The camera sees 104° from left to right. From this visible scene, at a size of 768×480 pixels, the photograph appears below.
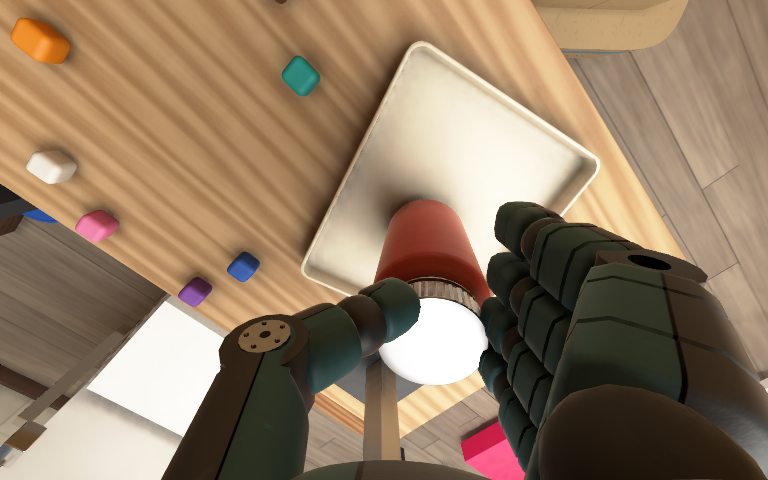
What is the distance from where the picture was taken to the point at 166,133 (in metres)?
0.304

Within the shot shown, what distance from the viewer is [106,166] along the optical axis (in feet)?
1.037

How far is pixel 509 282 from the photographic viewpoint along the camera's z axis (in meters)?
0.145

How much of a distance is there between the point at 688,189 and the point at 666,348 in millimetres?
1612

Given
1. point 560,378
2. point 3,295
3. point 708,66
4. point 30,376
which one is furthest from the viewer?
point 30,376

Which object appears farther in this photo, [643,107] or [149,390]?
[643,107]

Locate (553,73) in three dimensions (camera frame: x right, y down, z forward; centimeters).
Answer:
(16.2, -15.9, 28.9)

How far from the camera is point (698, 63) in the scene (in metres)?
0.997

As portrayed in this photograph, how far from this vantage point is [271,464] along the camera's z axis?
0.075 m

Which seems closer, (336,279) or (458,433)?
(336,279)

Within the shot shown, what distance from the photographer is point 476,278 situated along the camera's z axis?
19.9 centimetres

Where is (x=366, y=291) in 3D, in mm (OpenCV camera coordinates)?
(-9, 25, 150)

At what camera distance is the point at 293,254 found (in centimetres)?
36.3

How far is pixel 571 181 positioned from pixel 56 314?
6.553ft

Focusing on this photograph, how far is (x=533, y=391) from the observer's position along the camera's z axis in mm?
124

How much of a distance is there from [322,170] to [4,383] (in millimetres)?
2198

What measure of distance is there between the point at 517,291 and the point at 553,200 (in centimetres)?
24.3

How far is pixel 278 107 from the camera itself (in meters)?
0.296

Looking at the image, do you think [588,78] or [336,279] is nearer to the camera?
[336,279]

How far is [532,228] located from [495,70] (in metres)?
0.227

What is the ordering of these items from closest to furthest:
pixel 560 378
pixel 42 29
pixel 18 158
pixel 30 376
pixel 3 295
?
pixel 560 378 < pixel 42 29 < pixel 18 158 < pixel 3 295 < pixel 30 376

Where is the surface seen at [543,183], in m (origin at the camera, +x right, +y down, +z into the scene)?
(0.174, -0.062, 0.331)

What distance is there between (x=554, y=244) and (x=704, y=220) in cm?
167.7
